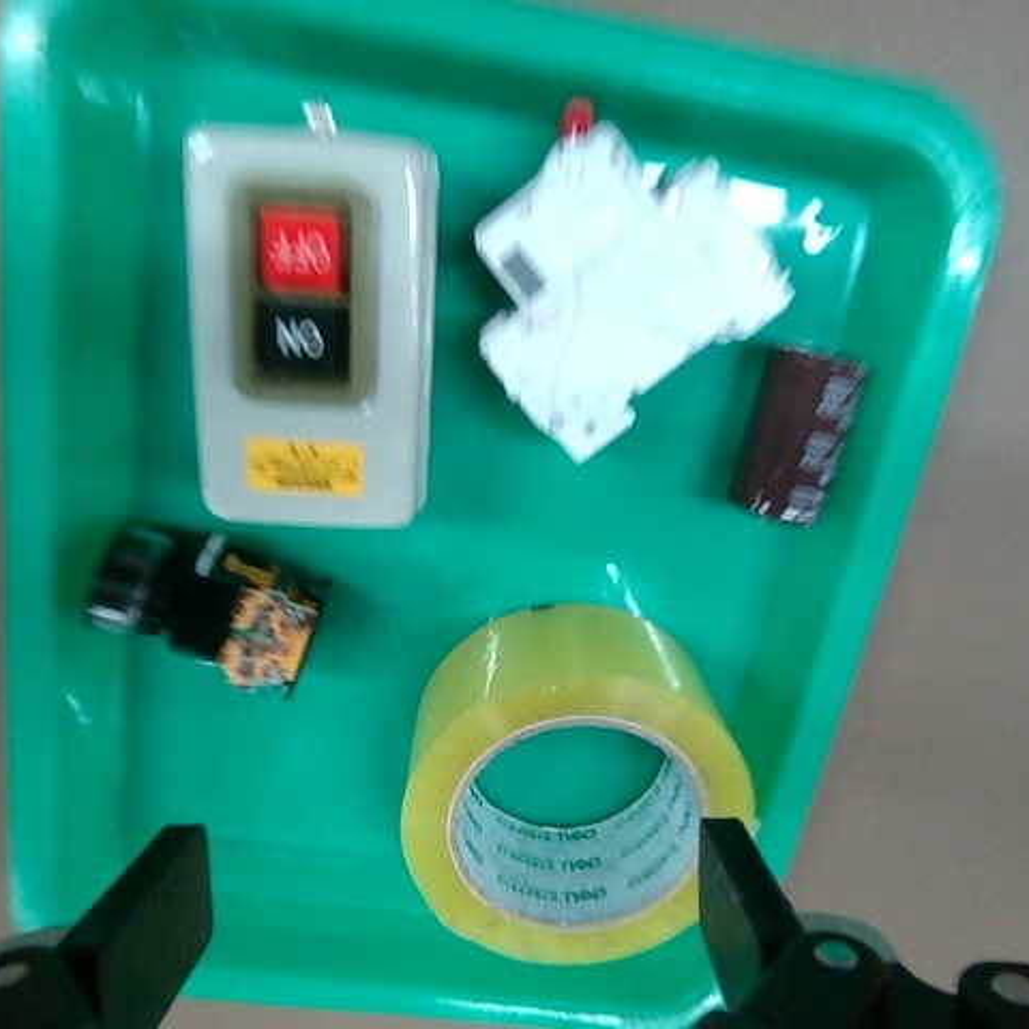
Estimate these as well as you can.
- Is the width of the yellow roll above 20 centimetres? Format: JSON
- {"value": false}
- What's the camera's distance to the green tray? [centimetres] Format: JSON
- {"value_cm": 29}
